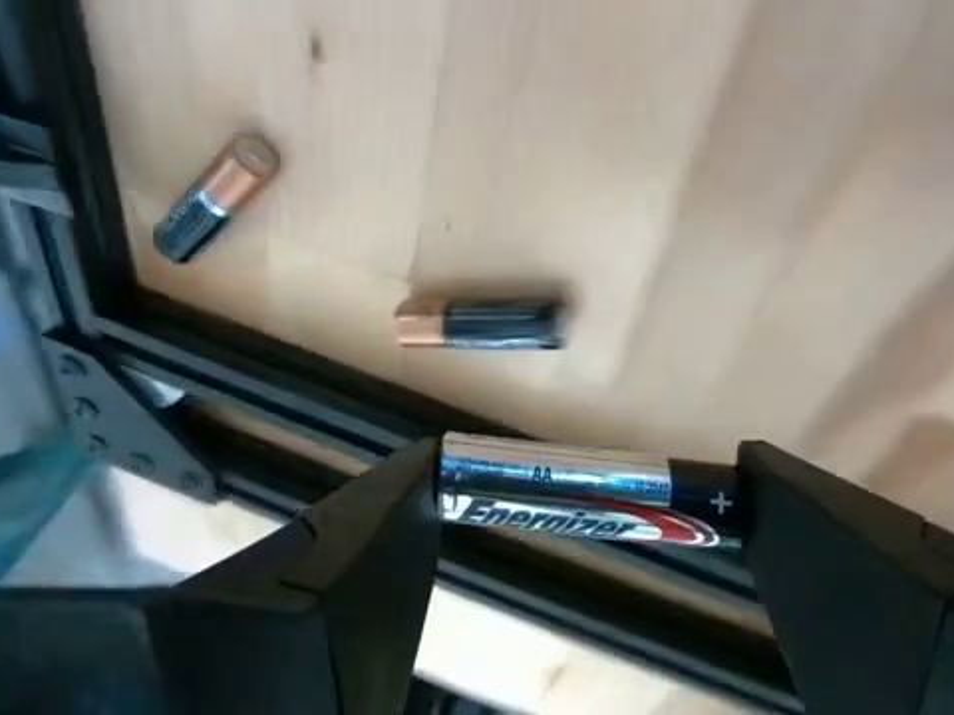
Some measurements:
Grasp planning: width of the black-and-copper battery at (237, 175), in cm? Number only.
1.2
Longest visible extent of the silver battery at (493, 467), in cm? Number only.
3.5
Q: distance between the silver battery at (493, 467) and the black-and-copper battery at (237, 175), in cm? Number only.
11.8
